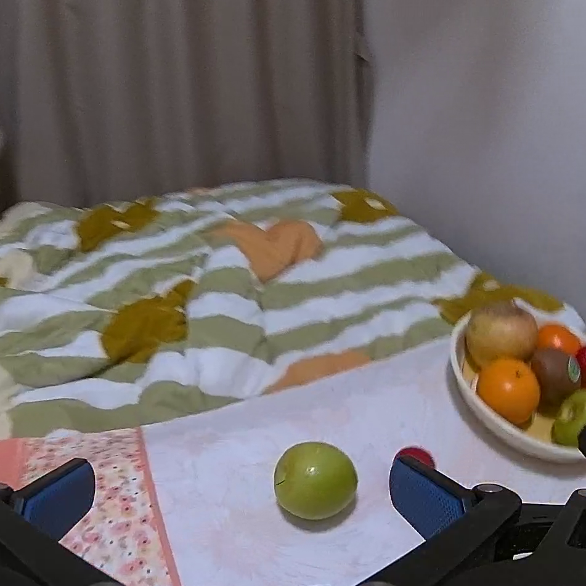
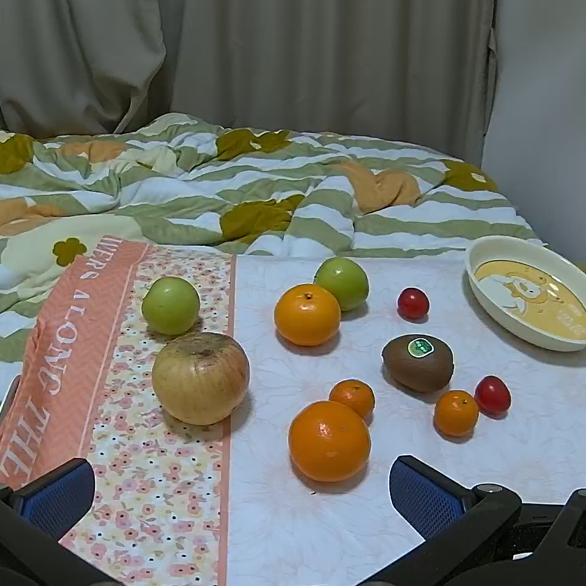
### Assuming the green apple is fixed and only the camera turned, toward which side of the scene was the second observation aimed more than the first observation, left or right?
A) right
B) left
A

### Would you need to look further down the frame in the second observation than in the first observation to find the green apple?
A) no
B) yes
A

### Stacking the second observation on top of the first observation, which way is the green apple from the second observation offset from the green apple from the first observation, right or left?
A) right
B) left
B

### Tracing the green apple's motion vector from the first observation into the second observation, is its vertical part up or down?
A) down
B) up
B

